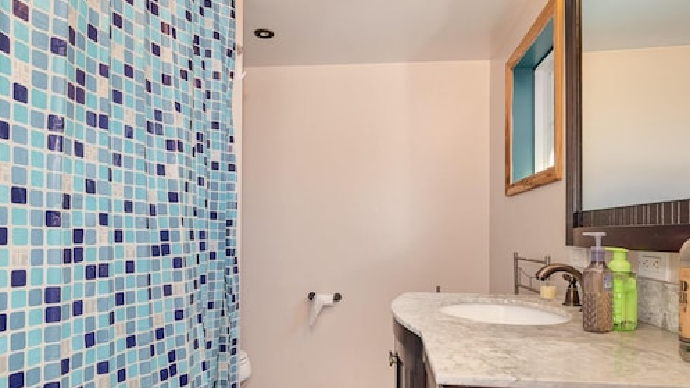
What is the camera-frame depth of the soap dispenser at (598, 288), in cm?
95.6
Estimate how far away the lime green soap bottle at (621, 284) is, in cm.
97.4
